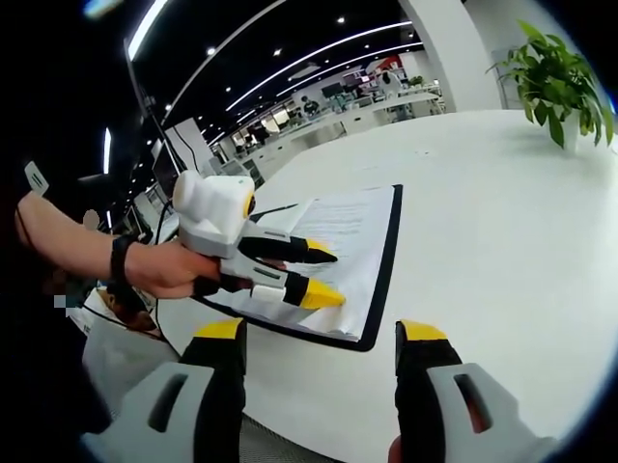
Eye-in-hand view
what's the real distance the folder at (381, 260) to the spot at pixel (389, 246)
It's about 2.7 centimeters.
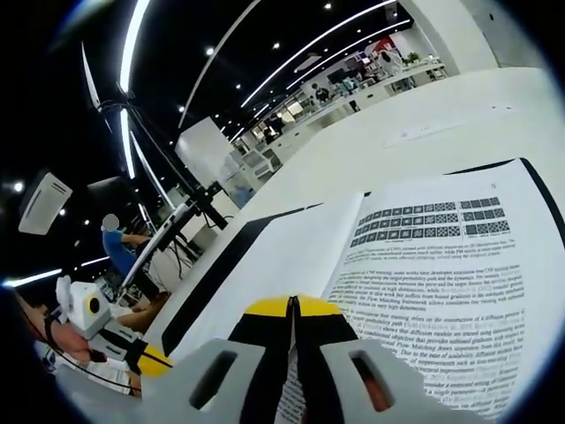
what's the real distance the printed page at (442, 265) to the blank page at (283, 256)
It's about 16.7 centimeters.
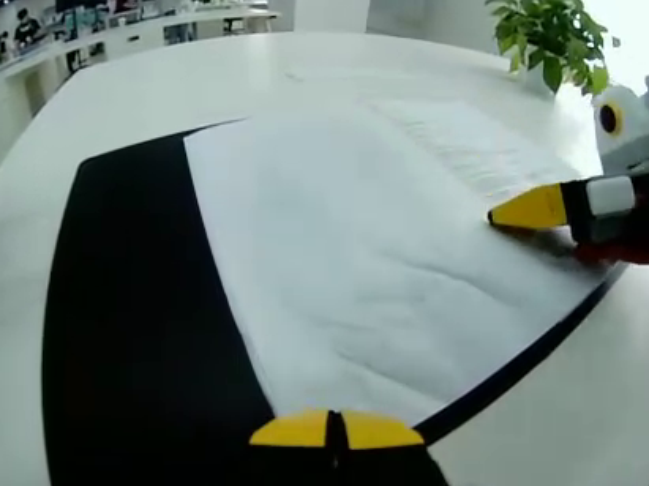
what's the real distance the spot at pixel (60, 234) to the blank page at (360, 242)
It's about 21.0 centimeters.
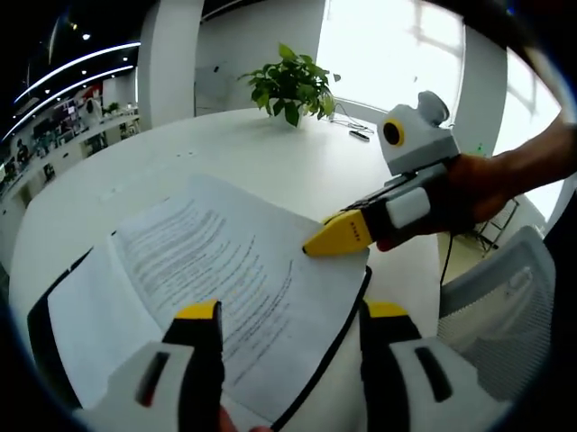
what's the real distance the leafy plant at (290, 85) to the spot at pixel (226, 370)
It's about 79.9 centimeters.
